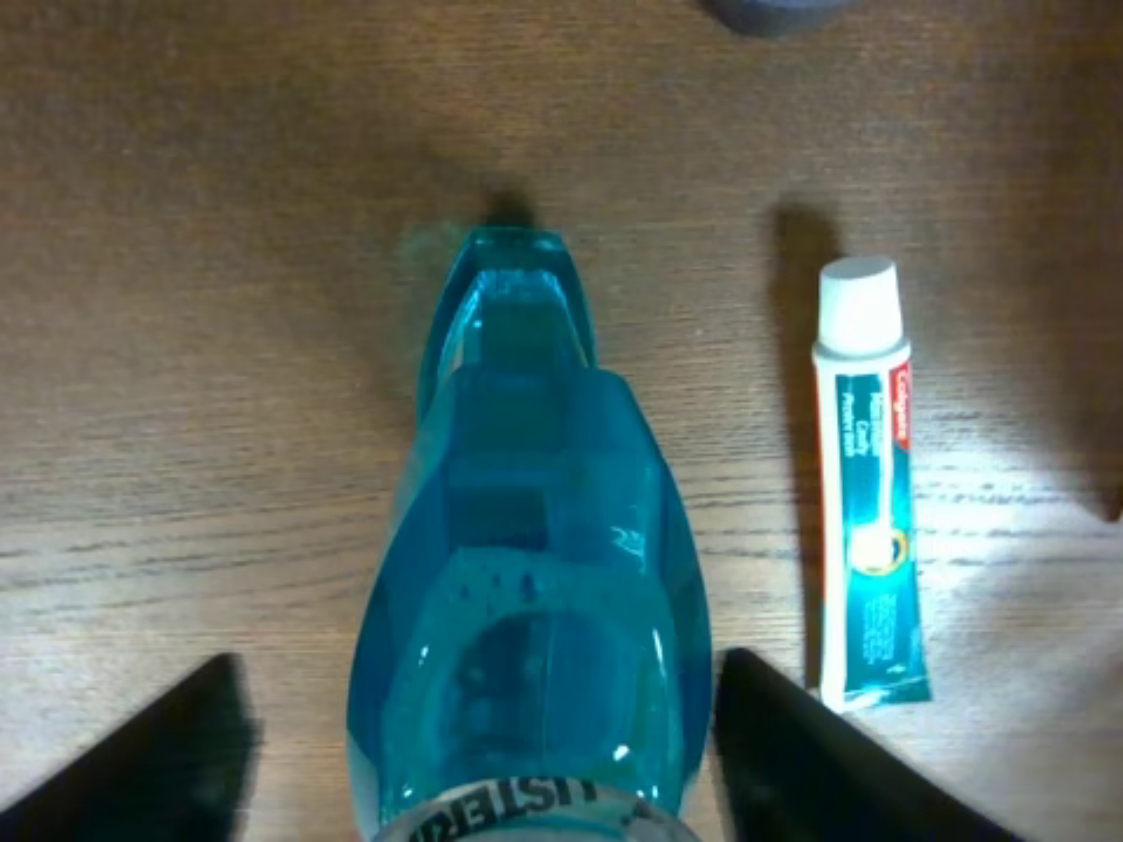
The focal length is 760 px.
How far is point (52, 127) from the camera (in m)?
0.17
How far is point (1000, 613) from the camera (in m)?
0.23
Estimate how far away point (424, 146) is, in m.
0.18
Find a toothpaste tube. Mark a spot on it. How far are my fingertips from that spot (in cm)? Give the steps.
Where the fingertips would meet: at (481, 691), depth ≈ 9.5 cm
Toothpaste tube: at (869, 515), depth ≈ 19.5 cm
Ahead = object depth - fingertip depth = 19.5 - 9.5 = 10.0 cm
Right of the fingertips ≈ 9.9 cm
Down from the fingertips ≈ -1.0 cm
Straight-line distance = sqrt(ahead^2 + right^2 + down^2) = sqrt(10.0^2 + 9.9^2 + (-1.0)^2) = 14.1 cm
